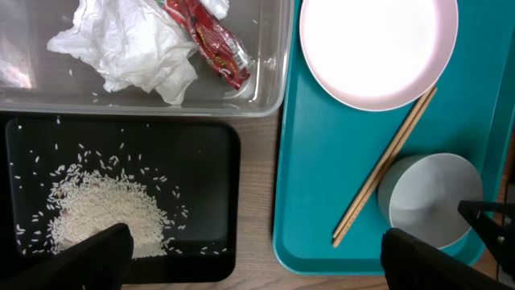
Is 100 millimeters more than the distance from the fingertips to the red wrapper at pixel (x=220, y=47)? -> Nope.
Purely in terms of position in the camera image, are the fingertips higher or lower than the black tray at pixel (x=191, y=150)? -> Lower.
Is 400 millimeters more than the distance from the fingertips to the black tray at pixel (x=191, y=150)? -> Yep.
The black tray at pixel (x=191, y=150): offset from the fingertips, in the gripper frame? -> Left: 79 millimeters, then down: 69 millimeters, then forward: 207 millimeters.
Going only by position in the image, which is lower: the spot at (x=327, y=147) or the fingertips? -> The fingertips.
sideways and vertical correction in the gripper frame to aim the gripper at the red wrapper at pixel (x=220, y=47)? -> Left: 38 millimeters, then up: 45 millimeters.
